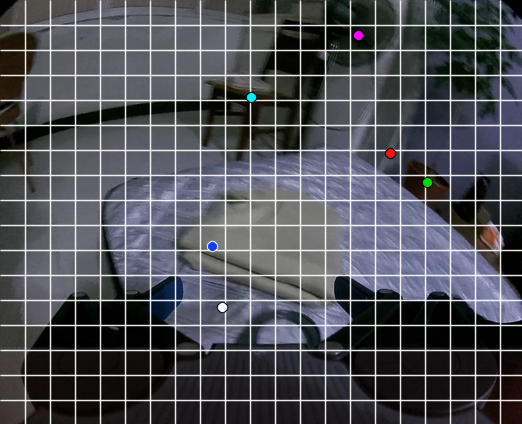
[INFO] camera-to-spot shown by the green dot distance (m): 0.833
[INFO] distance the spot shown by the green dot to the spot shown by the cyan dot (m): 0.864
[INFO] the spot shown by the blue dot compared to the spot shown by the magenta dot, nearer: spot shown by the blue dot
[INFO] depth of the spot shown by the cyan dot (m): 1.034
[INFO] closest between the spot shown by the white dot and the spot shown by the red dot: spot shown by the white dot
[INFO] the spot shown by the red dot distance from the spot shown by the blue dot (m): 1.074
